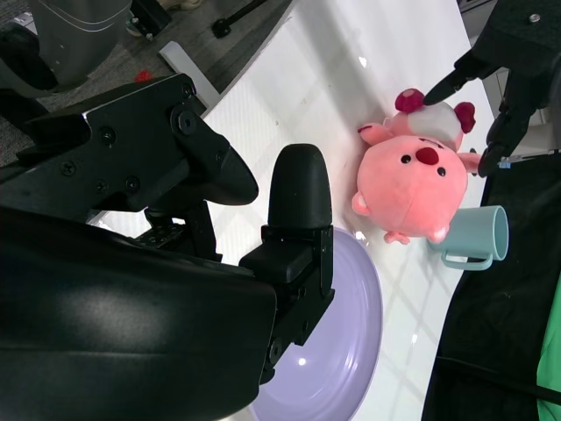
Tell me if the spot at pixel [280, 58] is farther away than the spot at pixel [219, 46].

nope

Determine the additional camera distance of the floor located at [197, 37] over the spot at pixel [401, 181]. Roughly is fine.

Around 77 centimeters deeper.

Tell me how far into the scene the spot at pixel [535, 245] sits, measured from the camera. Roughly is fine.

Around 109 centimeters.

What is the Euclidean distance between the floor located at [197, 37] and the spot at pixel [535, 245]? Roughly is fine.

Roughly 129 centimeters.

